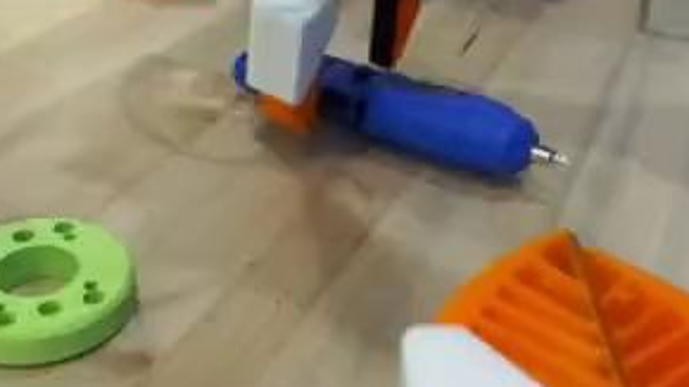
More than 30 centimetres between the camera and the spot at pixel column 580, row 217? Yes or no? Yes.
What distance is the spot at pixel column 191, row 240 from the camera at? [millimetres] 459
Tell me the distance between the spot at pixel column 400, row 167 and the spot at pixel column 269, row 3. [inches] 5.2
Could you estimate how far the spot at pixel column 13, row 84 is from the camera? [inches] 23.4
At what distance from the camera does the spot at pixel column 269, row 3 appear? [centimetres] 46.4
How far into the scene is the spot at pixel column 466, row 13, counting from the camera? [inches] 29.3
